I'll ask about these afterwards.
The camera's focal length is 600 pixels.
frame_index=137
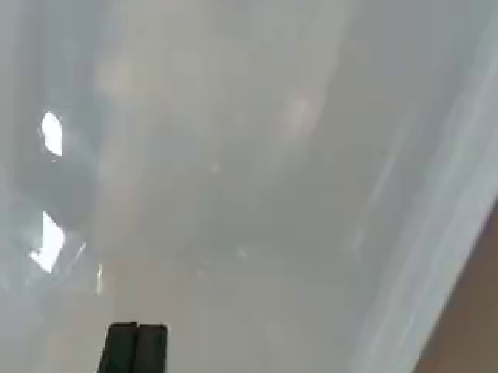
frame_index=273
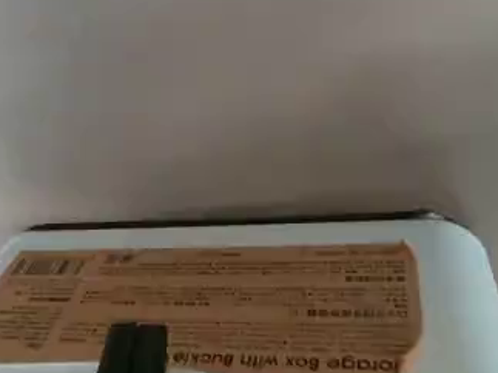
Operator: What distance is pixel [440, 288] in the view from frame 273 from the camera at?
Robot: about 7.6 in
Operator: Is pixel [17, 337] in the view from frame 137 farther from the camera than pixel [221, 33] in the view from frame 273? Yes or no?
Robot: yes
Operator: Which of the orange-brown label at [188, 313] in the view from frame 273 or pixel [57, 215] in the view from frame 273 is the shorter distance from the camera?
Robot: the orange-brown label at [188, 313] in the view from frame 273
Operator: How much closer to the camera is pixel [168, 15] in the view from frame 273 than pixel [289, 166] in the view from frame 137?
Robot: 2.6 in
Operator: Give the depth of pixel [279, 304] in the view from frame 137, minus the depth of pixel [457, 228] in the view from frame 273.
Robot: 2.9 in
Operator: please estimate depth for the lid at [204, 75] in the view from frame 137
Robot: about 9.4 in
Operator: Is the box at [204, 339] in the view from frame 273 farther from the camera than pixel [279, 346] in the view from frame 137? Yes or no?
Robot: no
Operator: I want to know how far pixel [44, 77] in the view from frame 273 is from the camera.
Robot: about 8.7 in
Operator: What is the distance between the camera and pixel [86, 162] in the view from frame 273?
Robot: about 9.5 in
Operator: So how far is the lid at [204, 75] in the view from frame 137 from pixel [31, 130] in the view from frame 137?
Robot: about 2.9 in
